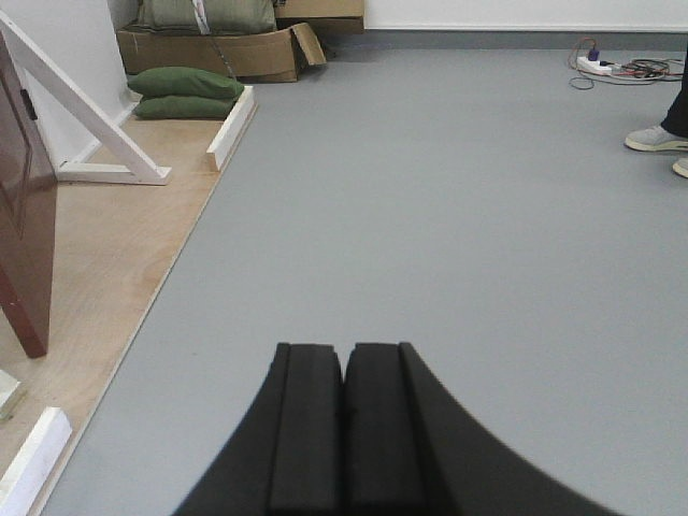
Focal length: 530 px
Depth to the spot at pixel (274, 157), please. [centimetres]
~210.0 cm.
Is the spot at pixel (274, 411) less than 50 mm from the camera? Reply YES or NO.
NO.
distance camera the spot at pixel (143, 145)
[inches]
~85.4 in.
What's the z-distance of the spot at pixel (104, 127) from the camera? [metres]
~1.804 m.
